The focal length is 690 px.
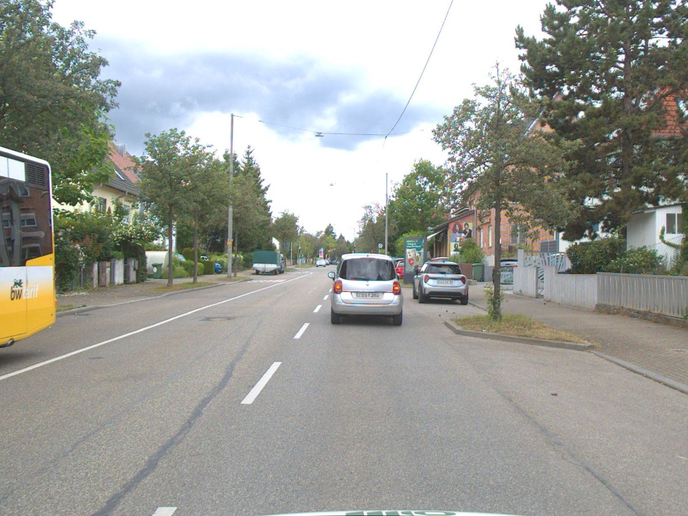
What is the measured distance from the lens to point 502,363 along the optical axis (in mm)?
10500

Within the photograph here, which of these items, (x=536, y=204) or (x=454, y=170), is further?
(x=454, y=170)

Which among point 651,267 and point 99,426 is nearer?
point 99,426

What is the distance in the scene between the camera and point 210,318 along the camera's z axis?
17424 millimetres

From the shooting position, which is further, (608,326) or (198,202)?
(198,202)

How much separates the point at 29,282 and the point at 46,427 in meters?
4.07

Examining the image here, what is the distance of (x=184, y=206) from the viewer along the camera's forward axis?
29.8 metres

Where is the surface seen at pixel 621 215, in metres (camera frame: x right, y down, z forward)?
(9.44, -1.37, 23.36)

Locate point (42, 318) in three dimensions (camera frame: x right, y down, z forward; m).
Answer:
(-4.44, 0.85, 10.37)

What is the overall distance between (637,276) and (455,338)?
20.1 ft

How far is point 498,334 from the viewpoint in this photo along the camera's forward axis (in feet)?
44.6

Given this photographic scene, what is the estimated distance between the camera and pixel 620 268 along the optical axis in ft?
63.8

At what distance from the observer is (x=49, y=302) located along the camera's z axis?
418 inches

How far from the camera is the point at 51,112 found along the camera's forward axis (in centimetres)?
1597

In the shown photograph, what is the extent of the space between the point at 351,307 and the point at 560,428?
28.6 feet

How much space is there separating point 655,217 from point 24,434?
61.5ft

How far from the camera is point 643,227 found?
20973mm

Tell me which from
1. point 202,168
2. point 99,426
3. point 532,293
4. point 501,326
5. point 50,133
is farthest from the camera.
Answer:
point 202,168

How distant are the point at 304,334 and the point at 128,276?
22.5 m

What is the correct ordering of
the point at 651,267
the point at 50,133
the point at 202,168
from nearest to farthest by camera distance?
the point at 50,133
the point at 651,267
the point at 202,168

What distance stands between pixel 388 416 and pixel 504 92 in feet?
32.4

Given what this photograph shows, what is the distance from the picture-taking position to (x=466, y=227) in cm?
6345

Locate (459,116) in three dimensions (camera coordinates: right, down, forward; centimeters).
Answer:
(267, -313, 1599)
